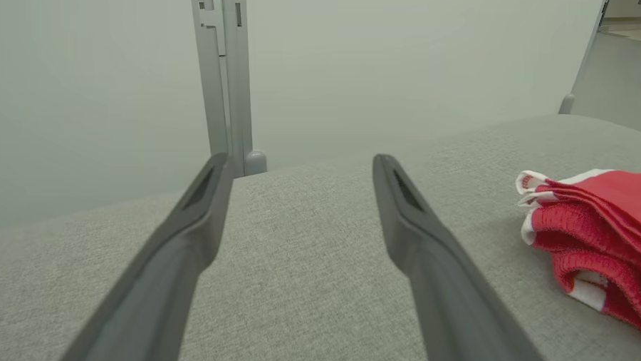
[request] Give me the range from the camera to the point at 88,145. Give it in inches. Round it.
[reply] Around 20 inches
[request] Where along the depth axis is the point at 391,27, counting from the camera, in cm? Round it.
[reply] Around 63 centimeters
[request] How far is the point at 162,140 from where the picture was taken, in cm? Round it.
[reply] Around 56 centimeters
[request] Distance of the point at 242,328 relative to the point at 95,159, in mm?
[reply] Around 473 millimeters
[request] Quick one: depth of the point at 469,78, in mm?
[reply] Around 785 millimeters
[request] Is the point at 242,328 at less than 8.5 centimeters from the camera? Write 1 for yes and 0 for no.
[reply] 0
